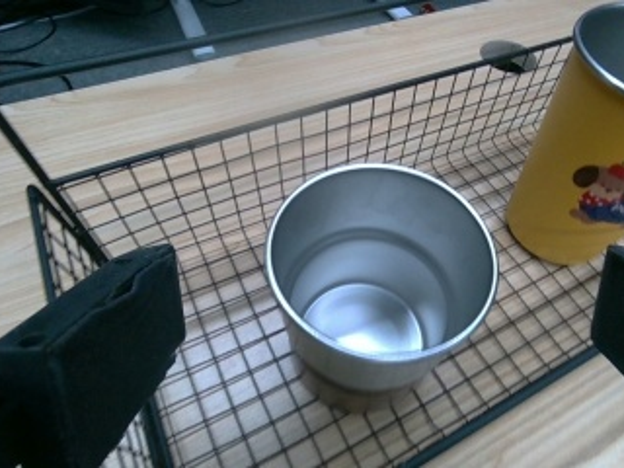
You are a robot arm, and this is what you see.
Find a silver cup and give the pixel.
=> 381,283
